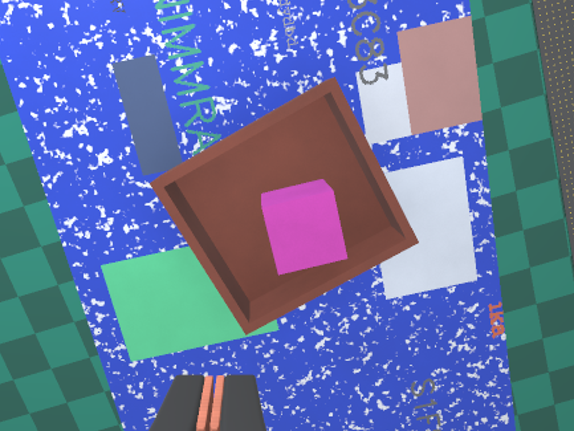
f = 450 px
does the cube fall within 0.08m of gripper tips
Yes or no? No.
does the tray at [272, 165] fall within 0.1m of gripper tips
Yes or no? No.
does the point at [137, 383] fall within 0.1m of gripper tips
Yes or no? No.
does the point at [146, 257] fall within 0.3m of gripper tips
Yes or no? Yes.
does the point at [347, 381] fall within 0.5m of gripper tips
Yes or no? Yes.
